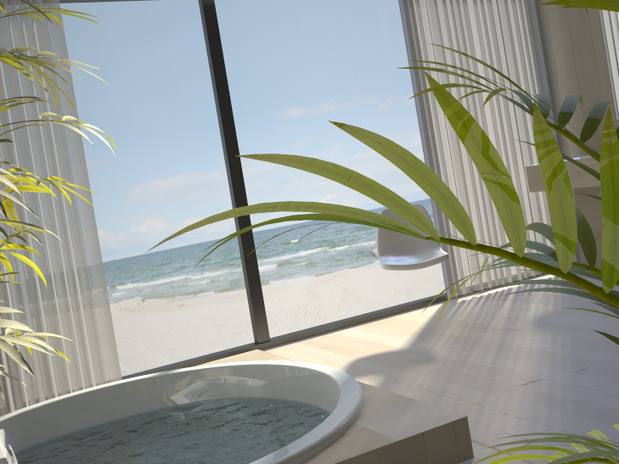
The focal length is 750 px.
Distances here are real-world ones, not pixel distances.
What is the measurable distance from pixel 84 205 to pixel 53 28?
912 mm

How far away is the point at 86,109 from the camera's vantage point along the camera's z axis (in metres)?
13.9

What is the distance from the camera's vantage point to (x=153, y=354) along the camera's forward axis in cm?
1437

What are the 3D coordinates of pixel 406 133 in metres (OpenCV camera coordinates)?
(1.99, -2.02, 15.33)

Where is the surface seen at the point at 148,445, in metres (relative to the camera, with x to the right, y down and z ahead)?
(-0.60, 0.79, 2.85)

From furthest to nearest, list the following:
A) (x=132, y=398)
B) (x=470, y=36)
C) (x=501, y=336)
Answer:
(x=470, y=36)
(x=501, y=336)
(x=132, y=398)

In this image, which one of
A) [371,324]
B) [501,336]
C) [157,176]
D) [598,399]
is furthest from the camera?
[157,176]

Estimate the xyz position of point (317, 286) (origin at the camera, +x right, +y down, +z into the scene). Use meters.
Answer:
(0.15, 1.09, 15.19)

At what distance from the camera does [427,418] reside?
90.4 inches

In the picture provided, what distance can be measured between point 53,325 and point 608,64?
12.3 ft

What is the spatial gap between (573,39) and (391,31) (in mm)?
10512

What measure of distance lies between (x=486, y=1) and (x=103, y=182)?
34.0ft

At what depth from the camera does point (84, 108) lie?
13898 millimetres

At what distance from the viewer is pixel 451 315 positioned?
4.39 m

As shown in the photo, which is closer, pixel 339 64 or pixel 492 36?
pixel 492 36

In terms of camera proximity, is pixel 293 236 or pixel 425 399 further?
pixel 293 236

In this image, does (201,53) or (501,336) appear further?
(201,53)

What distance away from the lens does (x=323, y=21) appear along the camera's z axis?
592 inches

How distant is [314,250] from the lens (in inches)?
597

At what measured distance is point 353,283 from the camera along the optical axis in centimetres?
1531

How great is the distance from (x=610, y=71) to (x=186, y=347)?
11.1m

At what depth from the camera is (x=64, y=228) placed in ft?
12.3

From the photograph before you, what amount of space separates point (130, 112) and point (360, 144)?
4.59 metres
